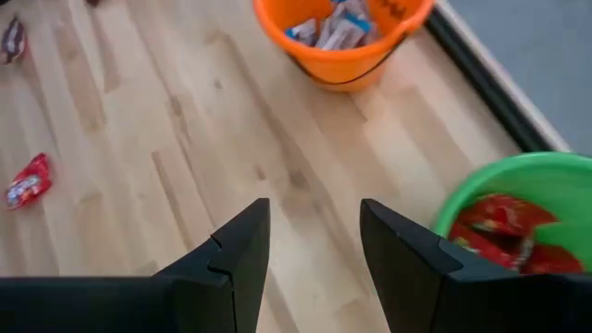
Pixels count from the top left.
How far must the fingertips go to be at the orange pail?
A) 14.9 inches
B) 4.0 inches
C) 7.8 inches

C

